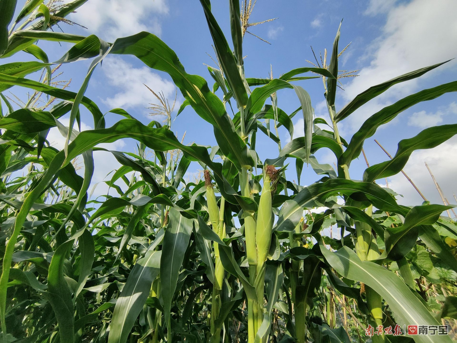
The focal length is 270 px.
Q: How long would the corn ear located at (x=264, y=218) be if I held it up to a ruler in cm?
A: I'd guess 27.1 centimetres.
Q: what's the real distance the green corn leaf located at (x=329, y=190) to the corn ear located at (x=264, y=218)
(Unit: cm)
A: Estimated: 20.9 centimetres.
Q: Distance of the green corn leaf located at (x=329, y=190) from the lens in cm?
A: I'd estimate 77.9 centimetres.
Q: If I'm looking through this camera, how far away is the corn ear located at (x=264, y=218) in cm?
A: 72.7 centimetres, roughly.
